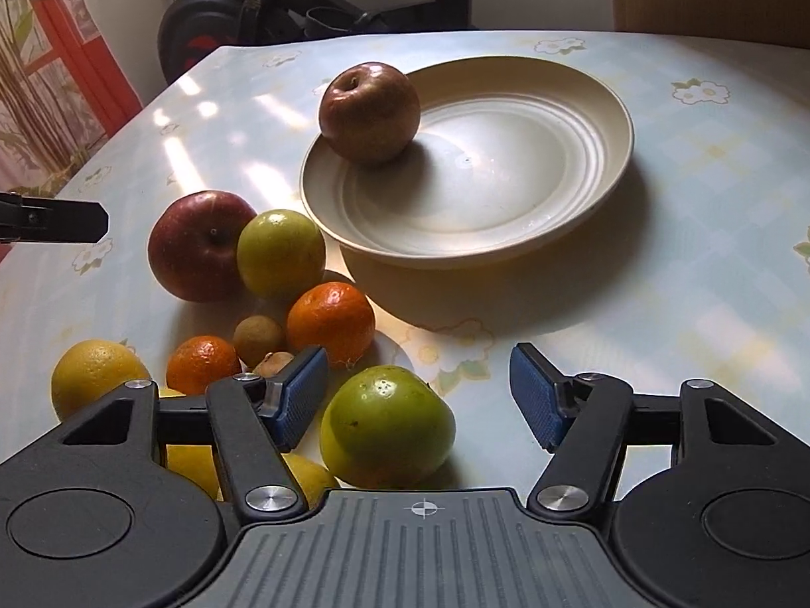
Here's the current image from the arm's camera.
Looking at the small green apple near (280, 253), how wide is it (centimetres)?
4.6 cm

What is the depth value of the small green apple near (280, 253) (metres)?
0.239 m

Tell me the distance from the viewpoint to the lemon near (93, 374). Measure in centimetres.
18.7 cm

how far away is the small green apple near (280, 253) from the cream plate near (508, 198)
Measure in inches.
5.0 in

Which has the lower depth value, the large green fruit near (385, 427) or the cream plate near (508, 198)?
the large green fruit

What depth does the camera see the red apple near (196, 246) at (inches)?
9.7 in

